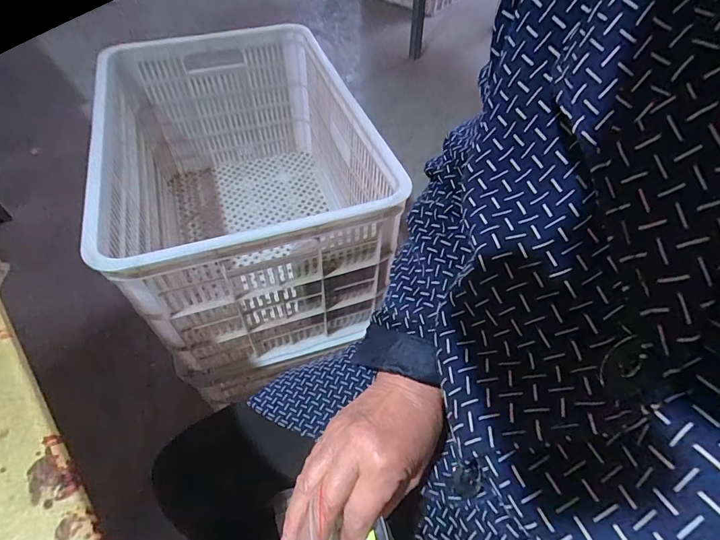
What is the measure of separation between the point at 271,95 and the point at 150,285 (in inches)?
25.34

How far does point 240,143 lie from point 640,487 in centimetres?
105.5

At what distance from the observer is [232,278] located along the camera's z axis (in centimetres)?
55.1

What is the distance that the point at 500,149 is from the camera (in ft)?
0.763

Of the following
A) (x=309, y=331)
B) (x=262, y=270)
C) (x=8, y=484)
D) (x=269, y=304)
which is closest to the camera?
(x=8, y=484)

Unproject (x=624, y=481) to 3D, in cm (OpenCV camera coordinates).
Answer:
(9.7, 7.7, 14.8)

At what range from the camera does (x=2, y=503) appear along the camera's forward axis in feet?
0.737

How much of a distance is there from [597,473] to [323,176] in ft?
2.959

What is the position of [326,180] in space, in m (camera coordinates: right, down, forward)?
(-0.081, -0.214, 0.969)

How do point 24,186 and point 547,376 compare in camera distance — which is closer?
point 547,376

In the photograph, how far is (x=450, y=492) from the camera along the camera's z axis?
0.995 ft

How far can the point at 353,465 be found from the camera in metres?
0.267

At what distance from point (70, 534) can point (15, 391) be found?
105 mm

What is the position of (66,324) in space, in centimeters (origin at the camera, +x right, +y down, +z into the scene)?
(-89.7, 16.6, 123.2)

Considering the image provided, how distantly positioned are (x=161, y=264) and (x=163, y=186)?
52.7 cm

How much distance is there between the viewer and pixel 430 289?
0.333 metres

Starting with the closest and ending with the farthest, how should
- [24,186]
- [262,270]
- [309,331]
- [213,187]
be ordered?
[262,270] → [309,331] → [213,187] → [24,186]

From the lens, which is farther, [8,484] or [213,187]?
[213,187]

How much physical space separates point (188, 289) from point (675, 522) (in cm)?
52.6

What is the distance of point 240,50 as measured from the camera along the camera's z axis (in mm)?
878

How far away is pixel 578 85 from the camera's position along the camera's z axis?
0.175 m

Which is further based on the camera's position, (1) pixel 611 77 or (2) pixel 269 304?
(2) pixel 269 304

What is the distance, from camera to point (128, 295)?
20.14 inches
